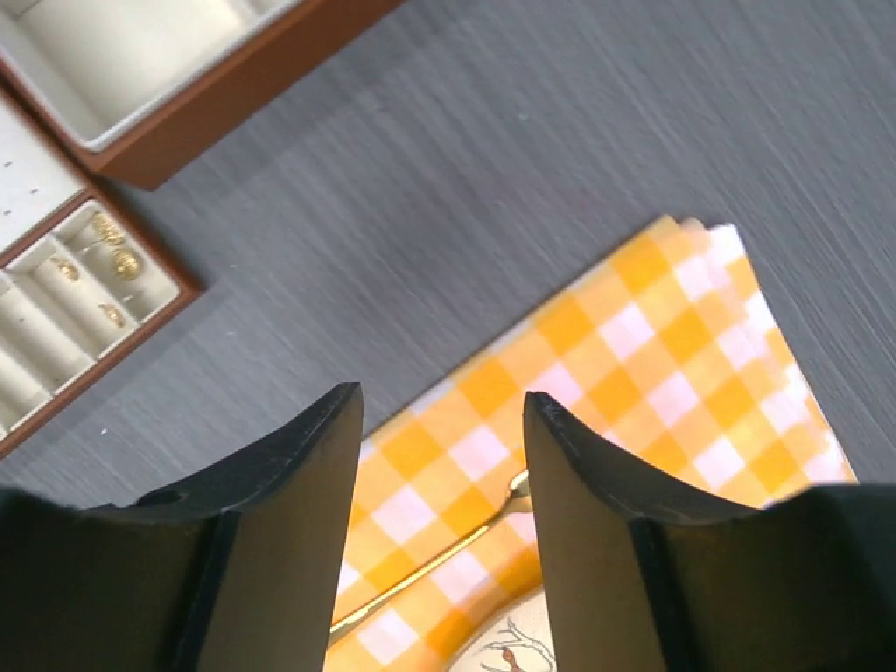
Q: In photo terms, if a rope tied to the brown cream-lined tray at (x=88, y=286) is pulled rightwards, does the brown cream-lined tray at (x=88, y=286) move toward the centre or away from the centre?
A: toward the centre
Q: Would turning the camera left reduce the error in centring the brown cream-lined tray at (x=88, y=286)?
A: yes
